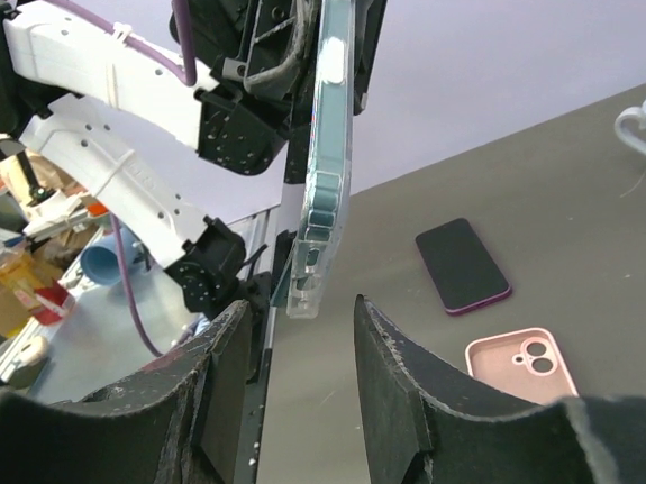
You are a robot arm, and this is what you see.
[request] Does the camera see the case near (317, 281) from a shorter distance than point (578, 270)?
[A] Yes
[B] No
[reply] A
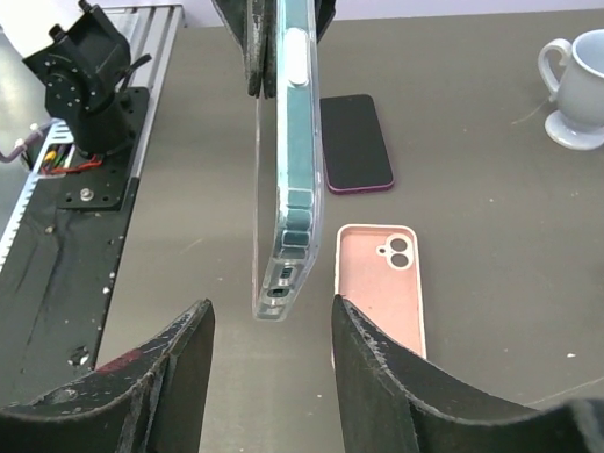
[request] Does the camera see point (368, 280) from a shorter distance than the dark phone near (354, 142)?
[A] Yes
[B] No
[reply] A
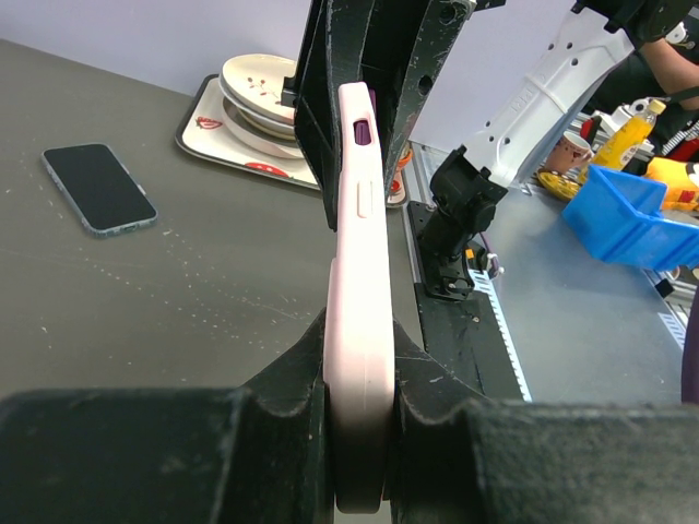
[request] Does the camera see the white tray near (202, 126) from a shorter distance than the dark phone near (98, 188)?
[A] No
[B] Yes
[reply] A
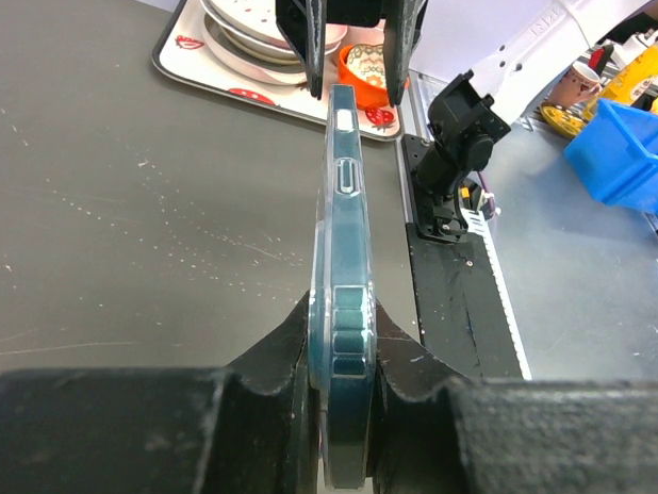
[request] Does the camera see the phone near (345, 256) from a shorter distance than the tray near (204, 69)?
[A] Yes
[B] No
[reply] A
